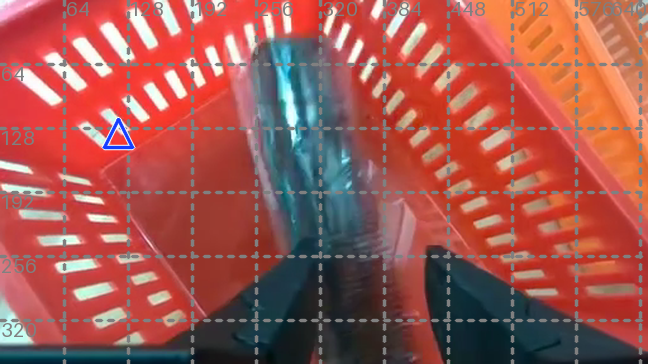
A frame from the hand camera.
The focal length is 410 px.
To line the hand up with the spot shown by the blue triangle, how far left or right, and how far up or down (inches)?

Lining the jaws up with the spot shown by the blue triangle requires a translation of 3.0 inches left and 1.2 inches up.

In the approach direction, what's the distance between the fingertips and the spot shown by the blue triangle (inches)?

The approach depth from the fingertips to the spot shown by the blue triangle is about 1.1 inches.

